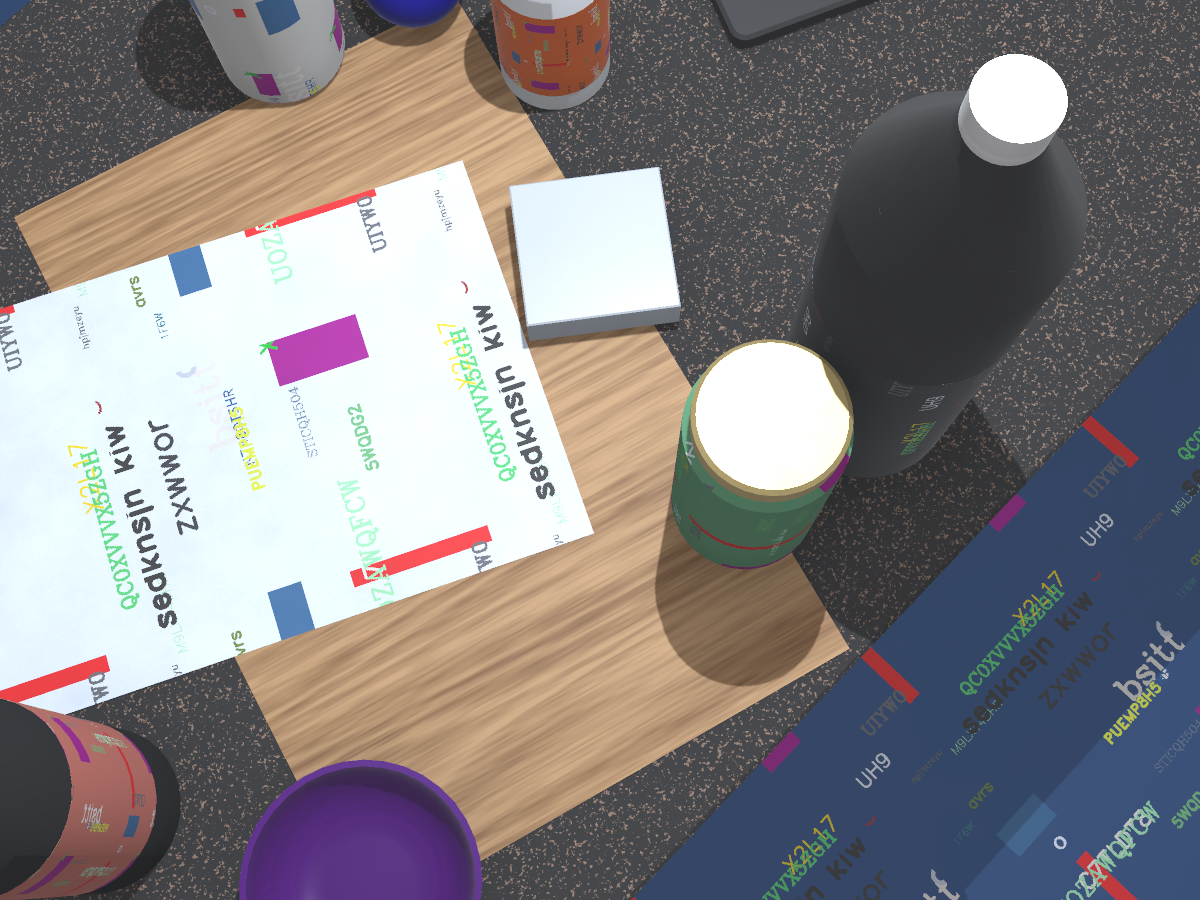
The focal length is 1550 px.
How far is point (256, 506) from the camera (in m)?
0.762
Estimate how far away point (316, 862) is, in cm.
71.5
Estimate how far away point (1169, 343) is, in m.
1.622
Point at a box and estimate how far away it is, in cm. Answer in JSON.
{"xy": [594, 253], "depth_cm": 76.8}
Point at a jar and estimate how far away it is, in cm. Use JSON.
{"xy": [759, 452], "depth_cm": 60.8}
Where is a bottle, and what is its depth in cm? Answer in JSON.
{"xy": [941, 253], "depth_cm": 52.0}
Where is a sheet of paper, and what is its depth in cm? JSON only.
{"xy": [265, 442], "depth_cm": 77.0}
